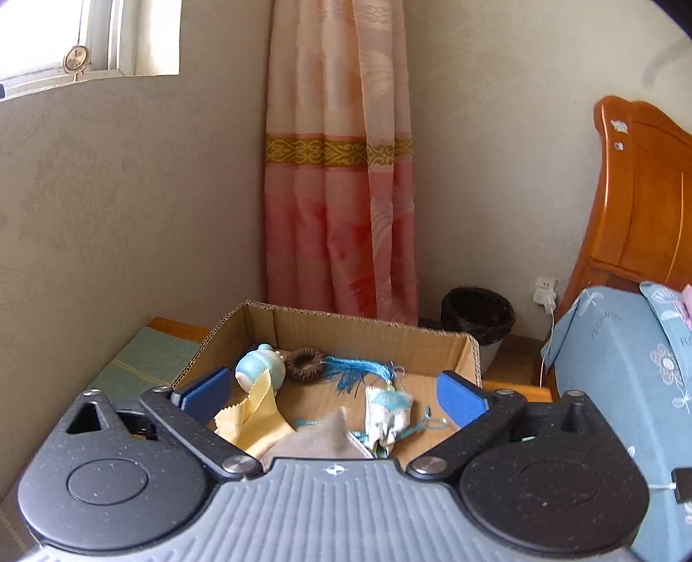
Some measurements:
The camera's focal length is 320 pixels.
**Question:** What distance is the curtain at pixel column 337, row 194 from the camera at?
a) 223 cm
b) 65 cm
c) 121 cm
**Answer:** b

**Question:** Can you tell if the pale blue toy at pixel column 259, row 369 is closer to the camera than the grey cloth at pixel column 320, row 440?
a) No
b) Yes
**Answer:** a

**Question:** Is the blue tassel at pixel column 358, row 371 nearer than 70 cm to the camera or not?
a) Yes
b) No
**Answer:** a

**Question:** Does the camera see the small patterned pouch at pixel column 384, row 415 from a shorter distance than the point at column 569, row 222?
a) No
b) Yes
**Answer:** b

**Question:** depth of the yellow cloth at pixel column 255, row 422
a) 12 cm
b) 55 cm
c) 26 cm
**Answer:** c

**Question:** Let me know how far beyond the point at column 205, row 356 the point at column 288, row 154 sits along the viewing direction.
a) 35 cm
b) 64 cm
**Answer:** a

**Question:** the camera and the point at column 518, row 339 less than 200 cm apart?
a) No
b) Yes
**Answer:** b

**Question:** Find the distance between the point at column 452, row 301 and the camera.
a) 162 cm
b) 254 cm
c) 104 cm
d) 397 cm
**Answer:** c

